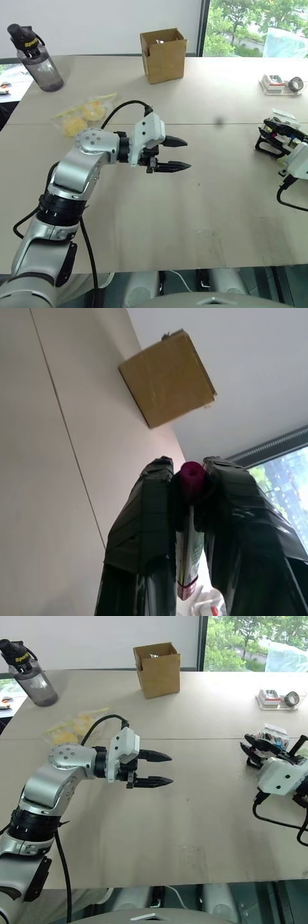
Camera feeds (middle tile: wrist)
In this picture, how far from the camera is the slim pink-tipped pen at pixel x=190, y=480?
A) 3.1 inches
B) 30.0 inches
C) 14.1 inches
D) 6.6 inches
A) 3.1 inches
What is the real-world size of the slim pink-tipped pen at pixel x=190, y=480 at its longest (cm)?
1.1 centimeters
